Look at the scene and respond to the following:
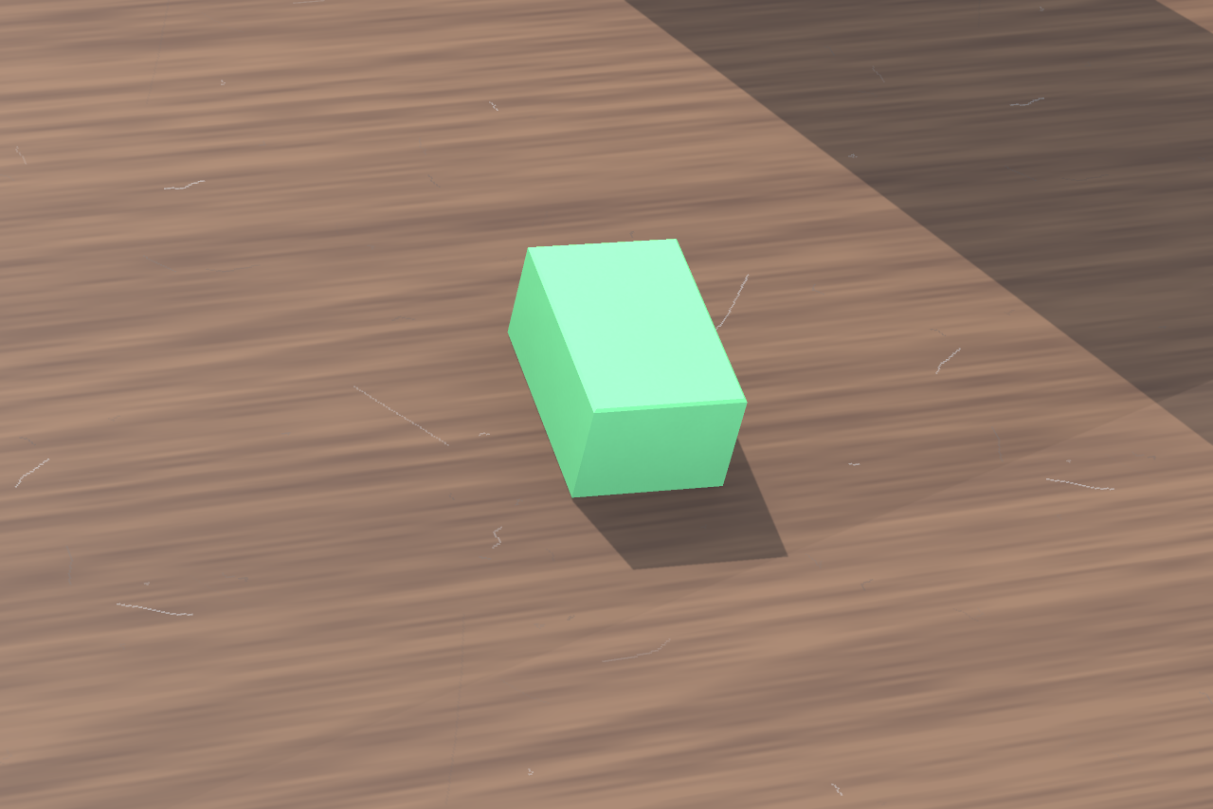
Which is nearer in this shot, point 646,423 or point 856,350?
point 646,423

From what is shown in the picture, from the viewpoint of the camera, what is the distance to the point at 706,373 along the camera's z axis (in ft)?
2.75

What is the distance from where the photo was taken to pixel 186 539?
2.672 ft

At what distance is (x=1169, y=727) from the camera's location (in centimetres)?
82.8

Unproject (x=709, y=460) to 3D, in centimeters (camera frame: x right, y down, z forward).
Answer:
(1.9, 1.1, 84.4)

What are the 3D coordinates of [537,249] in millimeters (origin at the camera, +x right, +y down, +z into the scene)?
(-13, -29, 854)

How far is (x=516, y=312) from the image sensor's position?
34.01 inches

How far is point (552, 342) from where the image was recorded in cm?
84.5

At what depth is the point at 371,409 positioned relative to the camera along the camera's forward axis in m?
0.85

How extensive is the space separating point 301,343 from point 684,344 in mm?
74

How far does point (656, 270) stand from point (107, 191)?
110 mm

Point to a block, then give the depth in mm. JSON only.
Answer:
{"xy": [625, 368], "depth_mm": 835}

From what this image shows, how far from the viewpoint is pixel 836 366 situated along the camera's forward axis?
88.2 cm

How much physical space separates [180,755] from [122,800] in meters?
0.01

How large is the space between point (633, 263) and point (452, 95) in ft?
0.27

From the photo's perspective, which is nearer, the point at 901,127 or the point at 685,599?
the point at 685,599

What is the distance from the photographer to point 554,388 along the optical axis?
84.5 cm

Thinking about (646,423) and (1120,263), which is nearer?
(646,423)
